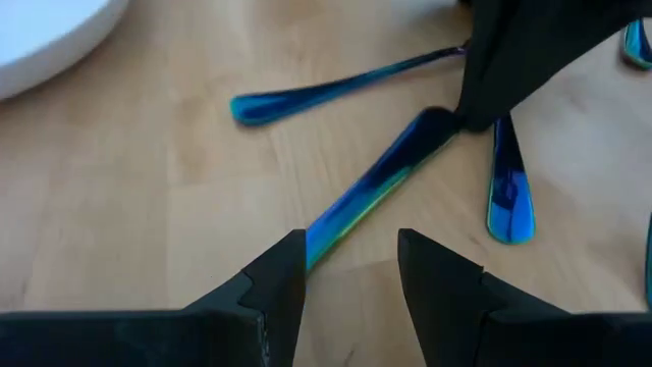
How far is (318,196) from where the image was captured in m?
0.140

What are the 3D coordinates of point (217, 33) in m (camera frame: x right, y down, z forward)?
(-0.067, -0.093, 0.198)

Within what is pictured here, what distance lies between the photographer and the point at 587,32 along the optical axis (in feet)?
0.430

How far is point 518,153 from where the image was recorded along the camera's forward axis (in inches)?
6.00

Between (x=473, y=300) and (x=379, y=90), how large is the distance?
13.4cm

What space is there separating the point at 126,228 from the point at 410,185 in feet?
0.387

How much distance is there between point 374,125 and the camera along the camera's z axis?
0.533ft

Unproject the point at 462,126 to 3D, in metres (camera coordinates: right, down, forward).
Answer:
(0.065, -0.029, 0.162)

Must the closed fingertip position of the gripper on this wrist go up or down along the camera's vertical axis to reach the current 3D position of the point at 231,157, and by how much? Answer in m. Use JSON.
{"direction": "up", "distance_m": 0.032}

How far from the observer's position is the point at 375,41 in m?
0.198

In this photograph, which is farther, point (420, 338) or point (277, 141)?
point (277, 141)

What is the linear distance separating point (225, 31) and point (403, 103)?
4.61 inches

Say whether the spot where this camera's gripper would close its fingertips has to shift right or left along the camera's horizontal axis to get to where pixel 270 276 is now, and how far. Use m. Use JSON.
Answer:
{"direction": "left", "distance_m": 0.023}

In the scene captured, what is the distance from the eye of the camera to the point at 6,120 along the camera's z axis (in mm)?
156

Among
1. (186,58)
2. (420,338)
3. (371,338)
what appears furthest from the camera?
(186,58)

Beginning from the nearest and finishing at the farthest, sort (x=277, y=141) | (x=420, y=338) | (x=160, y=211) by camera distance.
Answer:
(x=420, y=338) → (x=160, y=211) → (x=277, y=141)

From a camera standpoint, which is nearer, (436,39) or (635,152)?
(635,152)

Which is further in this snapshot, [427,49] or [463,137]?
[427,49]

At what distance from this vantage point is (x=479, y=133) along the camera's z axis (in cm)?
16.2

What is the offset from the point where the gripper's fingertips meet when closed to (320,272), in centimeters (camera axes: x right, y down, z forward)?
(-1.3, 1.3, 1.3)

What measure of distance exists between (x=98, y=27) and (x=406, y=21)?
175 millimetres

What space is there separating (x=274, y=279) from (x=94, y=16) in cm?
17.4

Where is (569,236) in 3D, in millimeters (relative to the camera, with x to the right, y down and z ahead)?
(99, 20, 134)

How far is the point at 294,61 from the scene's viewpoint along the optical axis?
18.6 cm

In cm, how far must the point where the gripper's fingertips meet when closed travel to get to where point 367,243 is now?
2.1

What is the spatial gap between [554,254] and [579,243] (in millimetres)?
13

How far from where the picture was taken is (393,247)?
0.424 feet
